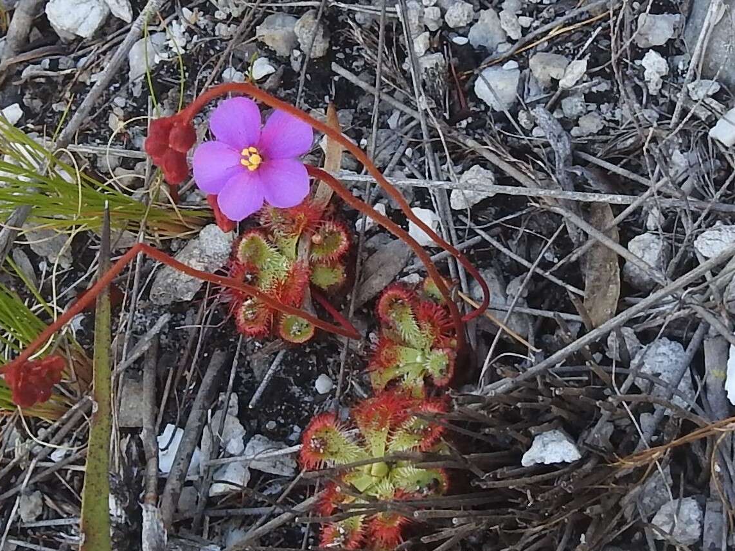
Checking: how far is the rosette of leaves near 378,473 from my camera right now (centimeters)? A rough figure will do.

around 25 centimeters

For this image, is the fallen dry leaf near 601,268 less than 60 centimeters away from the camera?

yes

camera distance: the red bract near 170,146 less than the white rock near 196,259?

yes

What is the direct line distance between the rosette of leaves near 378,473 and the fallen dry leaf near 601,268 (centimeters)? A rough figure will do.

around 6 centimeters

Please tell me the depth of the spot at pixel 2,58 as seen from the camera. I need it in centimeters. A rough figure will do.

around 30 centimeters

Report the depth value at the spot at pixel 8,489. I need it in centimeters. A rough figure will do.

around 28 centimeters

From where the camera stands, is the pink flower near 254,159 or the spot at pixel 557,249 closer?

the pink flower near 254,159

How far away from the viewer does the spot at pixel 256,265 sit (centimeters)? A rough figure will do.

around 27 centimeters

